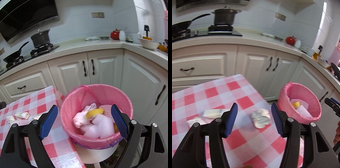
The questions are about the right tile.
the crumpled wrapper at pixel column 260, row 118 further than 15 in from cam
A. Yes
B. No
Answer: B
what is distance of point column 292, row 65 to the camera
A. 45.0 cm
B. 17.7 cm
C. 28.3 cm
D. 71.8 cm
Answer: D
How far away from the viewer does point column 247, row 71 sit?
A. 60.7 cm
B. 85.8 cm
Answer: A
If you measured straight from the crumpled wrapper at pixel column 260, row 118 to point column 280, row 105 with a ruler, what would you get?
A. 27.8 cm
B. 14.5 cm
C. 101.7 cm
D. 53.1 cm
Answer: B
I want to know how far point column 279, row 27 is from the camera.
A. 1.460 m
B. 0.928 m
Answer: B
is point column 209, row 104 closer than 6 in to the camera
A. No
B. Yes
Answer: A
